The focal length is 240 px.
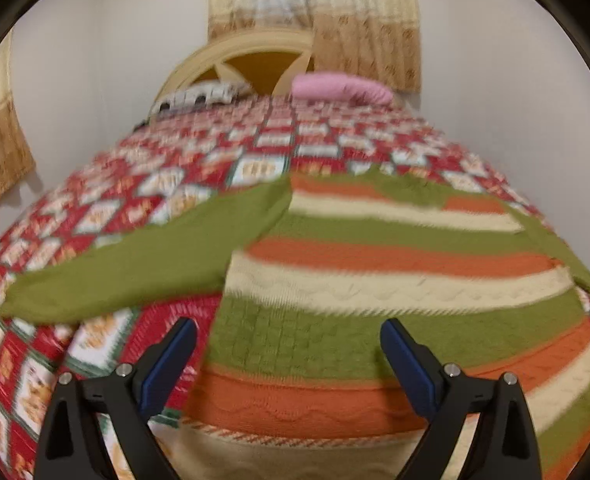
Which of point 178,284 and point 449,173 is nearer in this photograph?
point 178,284

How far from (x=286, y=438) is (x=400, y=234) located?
0.20 m

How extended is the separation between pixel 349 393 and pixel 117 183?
53.0 cm

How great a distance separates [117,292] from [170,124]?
1.09 meters

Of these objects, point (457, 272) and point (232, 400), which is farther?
point (457, 272)

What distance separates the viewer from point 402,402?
0.10 metres

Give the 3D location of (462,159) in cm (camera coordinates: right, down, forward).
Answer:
(42.4, -21.1, 46.9)

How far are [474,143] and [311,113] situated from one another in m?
1.60

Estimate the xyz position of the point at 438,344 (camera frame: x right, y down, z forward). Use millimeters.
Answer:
(98, 68, 127)

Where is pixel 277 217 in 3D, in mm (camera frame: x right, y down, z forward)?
(-18, -23, 247)

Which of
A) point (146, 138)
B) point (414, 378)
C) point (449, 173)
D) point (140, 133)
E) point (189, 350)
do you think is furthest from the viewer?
point (140, 133)

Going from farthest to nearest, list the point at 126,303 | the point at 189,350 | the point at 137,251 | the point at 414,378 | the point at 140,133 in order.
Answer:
the point at 140,133, the point at 137,251, the point at 126,303, the point at 189,350, the point at 414,378

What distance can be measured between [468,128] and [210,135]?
6.659 ft

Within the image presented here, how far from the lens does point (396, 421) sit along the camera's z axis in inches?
3.60

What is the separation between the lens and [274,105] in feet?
3.29

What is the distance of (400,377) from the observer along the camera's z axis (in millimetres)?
79

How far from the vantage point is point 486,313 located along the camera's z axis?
0.14 metres

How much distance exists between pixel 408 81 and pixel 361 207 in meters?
1.70

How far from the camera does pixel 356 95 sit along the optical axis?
101.4 cm

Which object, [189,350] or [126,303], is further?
[126,303]

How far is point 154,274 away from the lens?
187mm

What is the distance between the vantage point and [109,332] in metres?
0.14

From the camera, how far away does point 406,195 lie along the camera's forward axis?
11.72 inches
